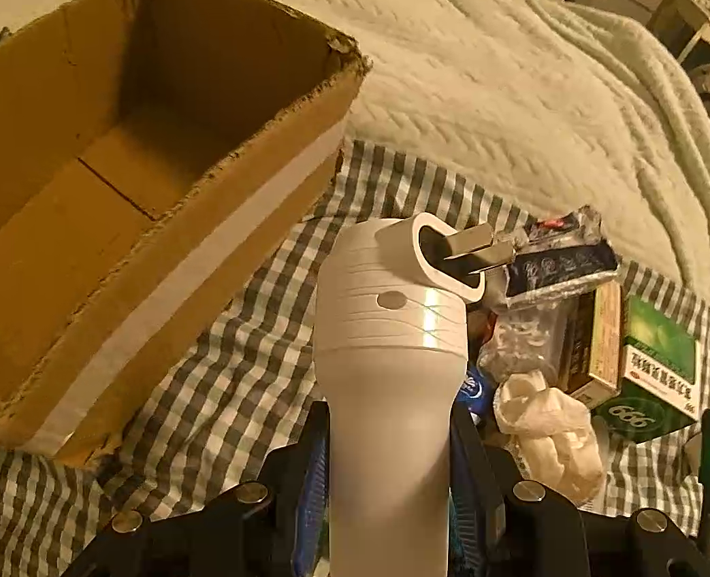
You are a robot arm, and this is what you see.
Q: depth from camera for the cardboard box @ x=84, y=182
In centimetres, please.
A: 29.7 cm
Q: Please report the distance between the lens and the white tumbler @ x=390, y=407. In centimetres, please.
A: 9.5 cm
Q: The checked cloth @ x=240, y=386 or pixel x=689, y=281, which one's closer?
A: the checked cloth @ x=240, y=386
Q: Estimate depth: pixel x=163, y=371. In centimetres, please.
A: 20.9 cm
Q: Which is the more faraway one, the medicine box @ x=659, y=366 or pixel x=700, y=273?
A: pixel x=700, y=273
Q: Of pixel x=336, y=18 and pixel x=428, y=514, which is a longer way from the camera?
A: pixel x=336, y=18
